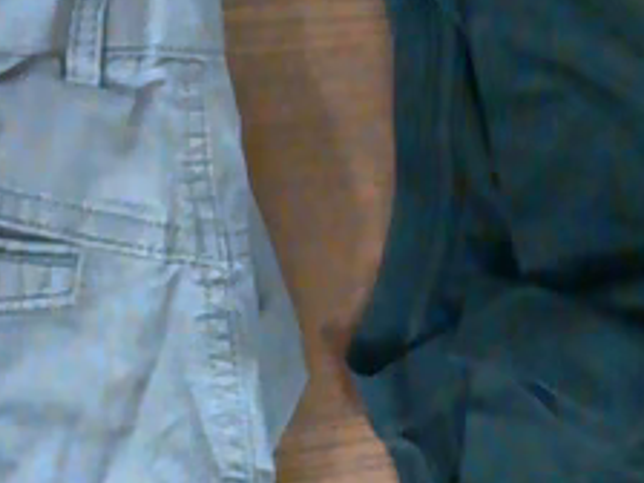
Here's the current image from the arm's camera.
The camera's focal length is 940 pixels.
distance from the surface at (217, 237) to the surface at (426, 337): 8.9cm
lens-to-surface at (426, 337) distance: 33.5cm
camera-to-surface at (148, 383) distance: 28.9cm
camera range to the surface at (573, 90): 32.5cm
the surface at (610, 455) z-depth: 32.1cm
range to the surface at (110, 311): 28.8cm
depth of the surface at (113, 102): 29.4cm
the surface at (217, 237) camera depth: 29.5cm
